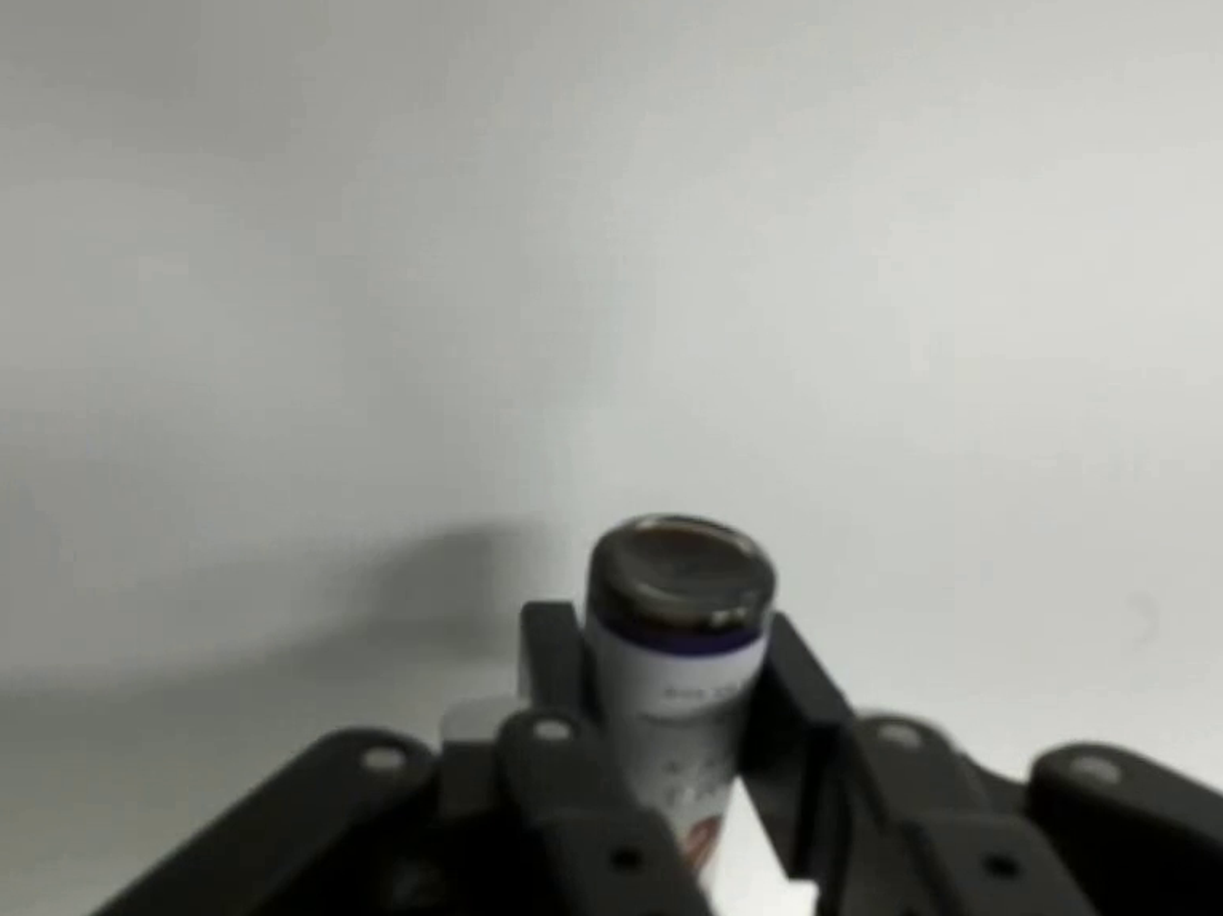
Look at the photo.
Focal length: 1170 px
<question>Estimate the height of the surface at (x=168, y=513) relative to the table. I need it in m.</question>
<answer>0.000</answer>
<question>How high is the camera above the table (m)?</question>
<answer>0.161</answer>
